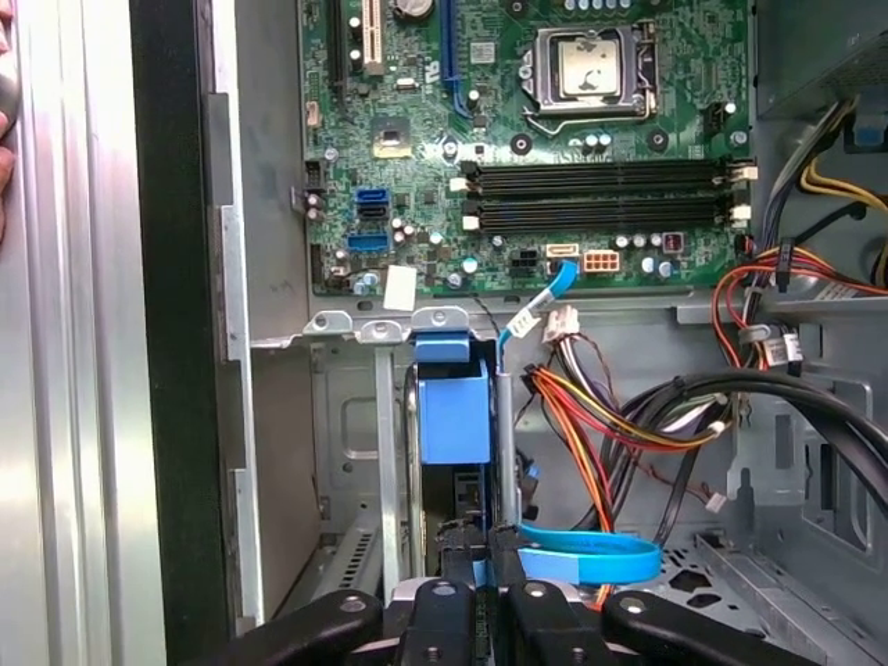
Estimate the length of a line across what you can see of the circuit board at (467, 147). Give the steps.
Physical span ~ 25.1 cm
Endpoints: (304, 147), (749, 147)
Apparent span = 749 - 304 = 445 px
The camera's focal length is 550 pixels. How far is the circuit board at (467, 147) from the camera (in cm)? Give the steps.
Depth = focal length * physical span / apparent span = 550 * 25.1 / 445 = 31.0 cm
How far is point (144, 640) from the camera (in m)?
0.344
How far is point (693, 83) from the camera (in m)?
0.304
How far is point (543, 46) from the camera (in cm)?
30.3
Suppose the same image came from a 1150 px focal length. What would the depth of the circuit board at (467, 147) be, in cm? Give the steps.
Depth = focal length * physical span / apparent span = 1150 * 25.1 / 445 = 64.9 cm
